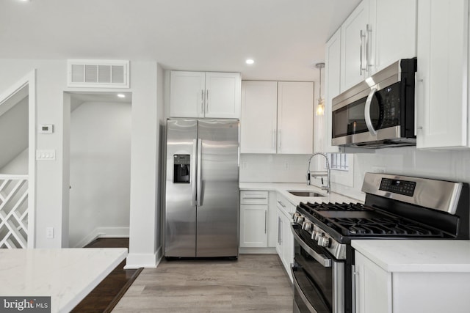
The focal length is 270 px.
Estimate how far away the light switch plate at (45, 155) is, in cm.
319.9
